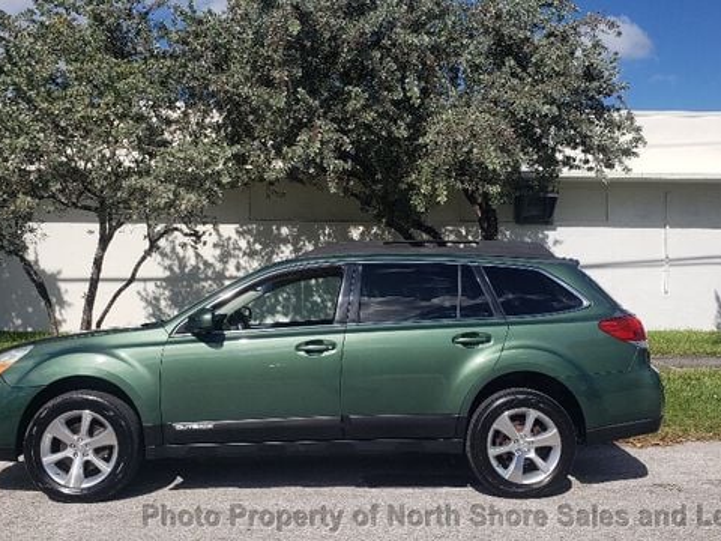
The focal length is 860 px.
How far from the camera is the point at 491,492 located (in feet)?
19.1

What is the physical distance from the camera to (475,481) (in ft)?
20.2

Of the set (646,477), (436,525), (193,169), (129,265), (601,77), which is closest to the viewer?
(436,525)

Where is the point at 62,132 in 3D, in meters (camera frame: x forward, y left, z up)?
(10.28, 3.54, 1.63)

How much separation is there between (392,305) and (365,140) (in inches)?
219

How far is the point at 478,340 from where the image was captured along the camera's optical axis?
231 inches

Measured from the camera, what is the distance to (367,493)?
5.88 metres

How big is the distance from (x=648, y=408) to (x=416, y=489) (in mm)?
1693

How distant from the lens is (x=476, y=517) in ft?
17.6

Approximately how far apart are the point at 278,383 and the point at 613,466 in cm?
273

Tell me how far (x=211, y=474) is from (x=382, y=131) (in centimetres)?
585

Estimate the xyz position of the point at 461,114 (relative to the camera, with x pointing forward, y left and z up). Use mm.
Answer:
(10821, -1274, 1953)

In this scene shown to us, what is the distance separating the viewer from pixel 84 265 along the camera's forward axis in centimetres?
1513

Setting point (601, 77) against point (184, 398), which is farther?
point (601, 77)

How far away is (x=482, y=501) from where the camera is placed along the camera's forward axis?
572 centimetres

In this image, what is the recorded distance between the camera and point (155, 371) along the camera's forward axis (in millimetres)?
5799

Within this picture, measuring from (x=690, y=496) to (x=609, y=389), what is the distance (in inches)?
34.9

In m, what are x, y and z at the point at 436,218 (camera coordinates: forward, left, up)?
(15.61, -1.37, 0.94)

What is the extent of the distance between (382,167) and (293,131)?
1.52m

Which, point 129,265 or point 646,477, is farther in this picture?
point 129,265

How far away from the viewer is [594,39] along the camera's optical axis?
39.7ft

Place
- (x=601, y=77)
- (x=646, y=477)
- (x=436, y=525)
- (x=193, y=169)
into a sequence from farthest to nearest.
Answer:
(x=601, y=77) > (x=193, y=169) > (x=646, y=477) > (x=436, y=525)

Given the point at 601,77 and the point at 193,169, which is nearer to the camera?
the point at 193,169
